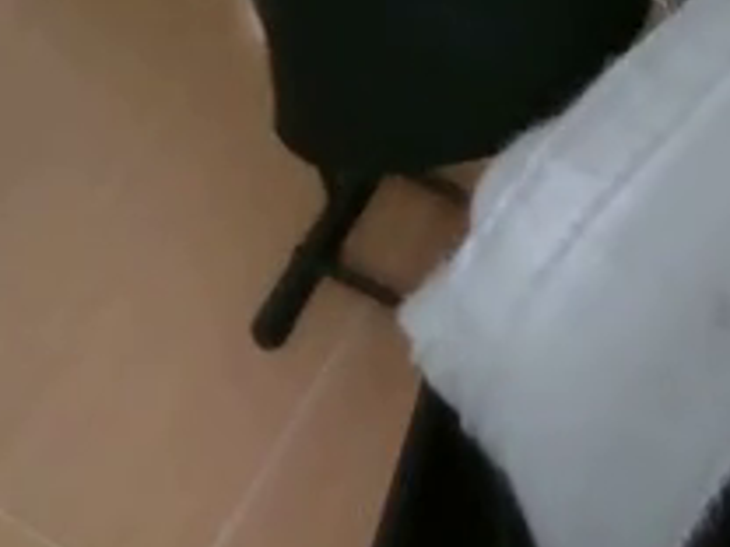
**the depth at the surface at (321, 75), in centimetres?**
68.6 cm.

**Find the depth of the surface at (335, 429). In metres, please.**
1.412 m.

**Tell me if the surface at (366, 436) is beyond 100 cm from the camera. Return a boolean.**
True

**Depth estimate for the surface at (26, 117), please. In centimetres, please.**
166.5 cm.

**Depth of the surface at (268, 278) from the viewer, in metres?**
1.504 m.

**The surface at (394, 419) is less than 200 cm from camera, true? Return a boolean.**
True

